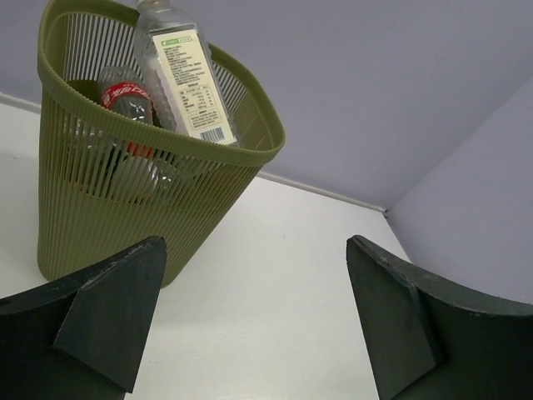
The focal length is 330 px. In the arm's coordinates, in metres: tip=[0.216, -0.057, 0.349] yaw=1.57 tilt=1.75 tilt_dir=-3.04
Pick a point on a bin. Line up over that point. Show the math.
Bin: pixel (100, 208)
Spot straight below the gripper: below the image
Offset right in the image ≈ -0.094 m
Offset up in the image ≈ 0.145 m
Image right, in the arm's axes = (cos(yaw), sin(yaw)) = (cos(1.57), sin(1.57)) = (0.001, 1.000)
Image up, in the arm's axes = (-sin(yaw), cos(yaw)) = (-1.000, 0.001)
Move = offset right × image right + offset up × image up = -0.094 × (0.001, 1.000) + 0.145 × (-1.000, 0.001) = (-0.145, -0.094) m
New position = tip + move = (0.216, -0.057) + (-0.145, -0.094) = (0.071, -0.151) m
Distance to move = √((-0.145)² + (-0.094)²) = 0.173 m
Lined up already (within 0.02 m)? 0.173 ≥ 0.02, so no
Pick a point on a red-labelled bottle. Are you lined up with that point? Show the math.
Red-labelled bottle: pixel (127, 94)
Spot straight below the gripper: below the image
Offset right in the image ≈ -0.124 m
Offset up in the image ≈ 0.271 m
Image right, in the arm's axes = (cos(yaw), sin(yaw)) = (cos(1.57), sin(1.57)) = (0.001, 1.000)
Image up, in the arm's axes = (-sin(yaw), cos(yaw)) = (-1.000, 0.001)
Move = offset right × image right + offset up × image up = -0.124 × (0.001, 1.000) + 0.271 × (-1.000, 0.001) = (-0.271, -0.124) m
New position = tip + move = (0.216, -0.057) + (-0.271, -0.124) = (-0.055, -0.181) m
Distance to move = √((-0.271)² + (-0.124)²) = 0.298 m
Lined up (within 0.02 m)? 0.298 ≥ 0.02, so no
